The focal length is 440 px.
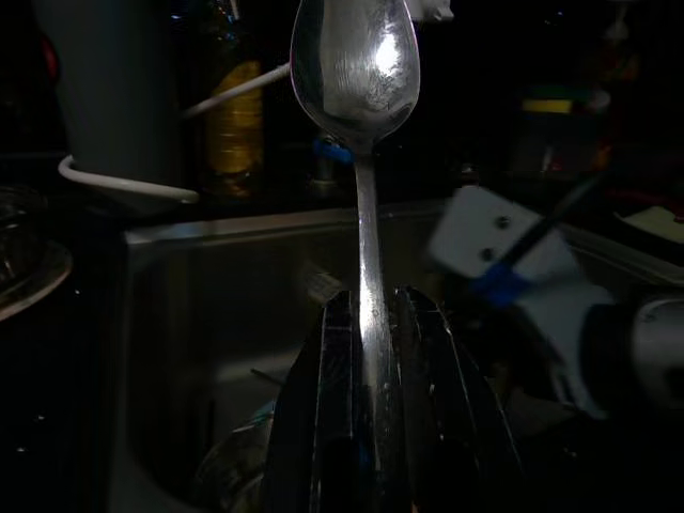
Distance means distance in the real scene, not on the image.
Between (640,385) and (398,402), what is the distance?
0.18 m

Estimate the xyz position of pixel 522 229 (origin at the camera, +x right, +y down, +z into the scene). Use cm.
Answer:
(8.7, -1.1, 21.1)

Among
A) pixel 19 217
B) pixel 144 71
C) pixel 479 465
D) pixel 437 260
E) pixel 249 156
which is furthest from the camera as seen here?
pixel 249 156

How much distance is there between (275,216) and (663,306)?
16.43 inches

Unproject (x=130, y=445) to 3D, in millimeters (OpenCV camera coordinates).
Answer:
(-117, 107, 239)

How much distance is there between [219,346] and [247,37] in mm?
366

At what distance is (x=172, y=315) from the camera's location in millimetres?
462

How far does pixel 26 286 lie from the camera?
30.5 centimetres

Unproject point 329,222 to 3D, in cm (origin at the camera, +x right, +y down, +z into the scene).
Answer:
(-1.7, -3.7, 55.9)

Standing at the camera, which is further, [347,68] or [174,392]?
[174,392]

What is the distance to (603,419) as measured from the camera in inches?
8.21

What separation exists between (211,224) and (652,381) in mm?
440

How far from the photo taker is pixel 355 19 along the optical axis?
0.474 ft

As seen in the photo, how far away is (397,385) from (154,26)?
45.4 centimetres

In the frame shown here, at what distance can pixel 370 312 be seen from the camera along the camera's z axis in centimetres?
9.9

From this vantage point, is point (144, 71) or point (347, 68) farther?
point (144, 71)

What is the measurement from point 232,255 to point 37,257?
0.21 meters

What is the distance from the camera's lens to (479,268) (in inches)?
8.25

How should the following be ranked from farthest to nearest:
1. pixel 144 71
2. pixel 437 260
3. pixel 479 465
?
pixel 144 71, pixel 437 260, pixel 479 465

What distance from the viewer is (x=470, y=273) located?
209 mm

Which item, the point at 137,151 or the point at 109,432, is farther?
the point at 137,151

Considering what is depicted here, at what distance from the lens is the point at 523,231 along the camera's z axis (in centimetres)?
21.1

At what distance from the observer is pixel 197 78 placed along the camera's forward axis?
50.9 centimetres
